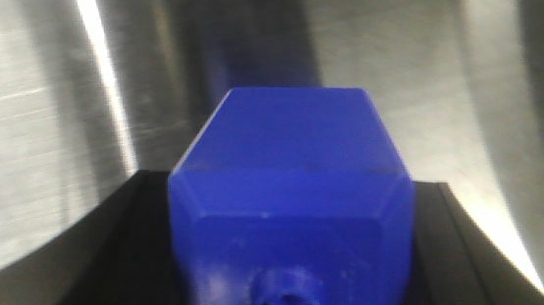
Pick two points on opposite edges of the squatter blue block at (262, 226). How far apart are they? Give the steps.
Physical size ~ 4.0 cm
Opposite edges: (172, 226), (411, 226)
Size in the image = 411 - 172 = 239 px
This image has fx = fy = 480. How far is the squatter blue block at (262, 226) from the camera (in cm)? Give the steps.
Distance from the camera = focal length * physical size / size in the image = 480 * 4.0 / 239 = 8.0 cm
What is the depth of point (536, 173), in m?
0.212
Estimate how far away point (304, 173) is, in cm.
8.1
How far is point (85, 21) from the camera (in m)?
0.181
